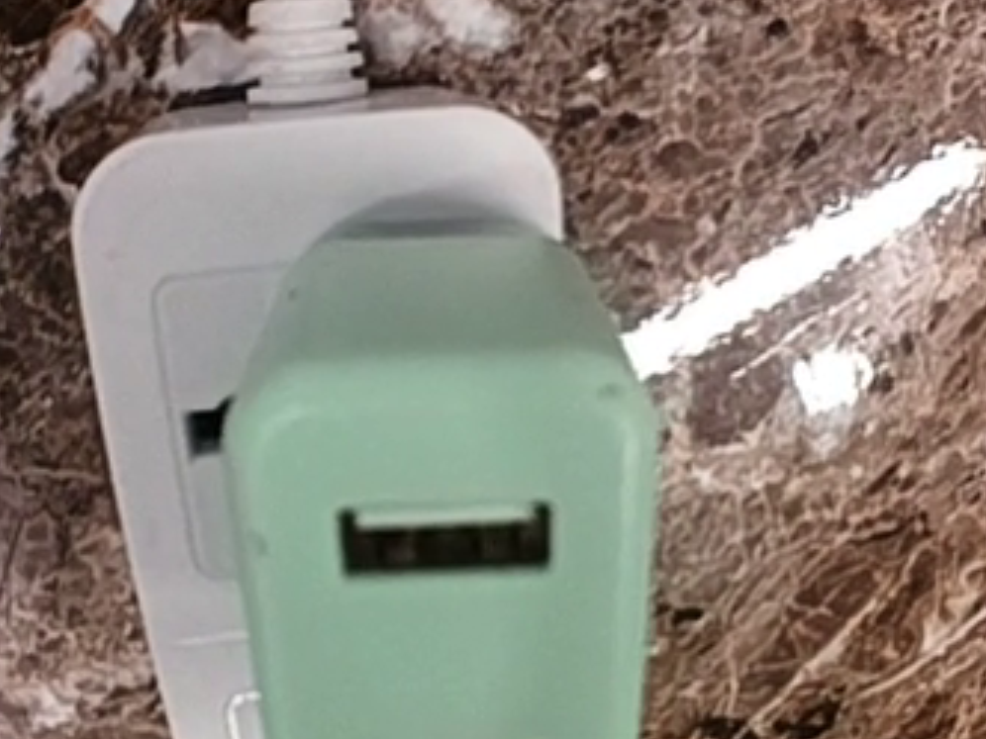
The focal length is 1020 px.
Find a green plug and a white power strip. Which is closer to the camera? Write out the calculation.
Green plug: at (441, 434), depth ≈ 5.7 cm
White power strip: at (194, 218), depth ≈ 9.3 cm
Compare the depths: 5.7 < 9.3
Closer to the camera: green plug
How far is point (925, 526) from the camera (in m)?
0.159
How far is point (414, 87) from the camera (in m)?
0.117
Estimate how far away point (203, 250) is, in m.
0.095
